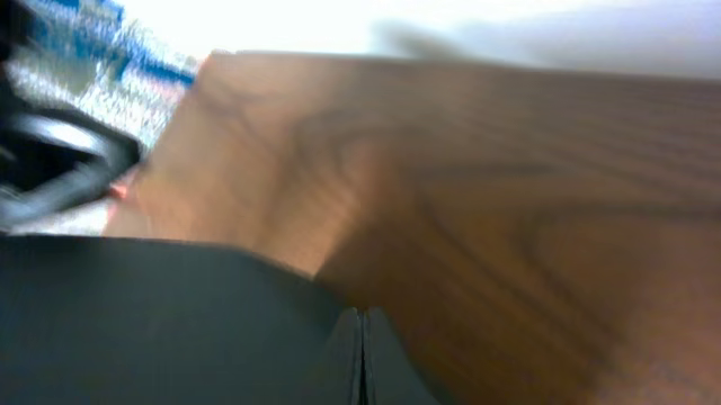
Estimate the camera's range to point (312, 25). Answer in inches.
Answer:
18.4
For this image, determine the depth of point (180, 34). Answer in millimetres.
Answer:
793
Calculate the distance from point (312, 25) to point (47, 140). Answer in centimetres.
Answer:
34.6
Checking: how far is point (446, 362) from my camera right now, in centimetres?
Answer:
20.9
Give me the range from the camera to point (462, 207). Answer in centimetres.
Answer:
24.2
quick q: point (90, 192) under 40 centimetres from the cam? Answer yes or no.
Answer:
yes
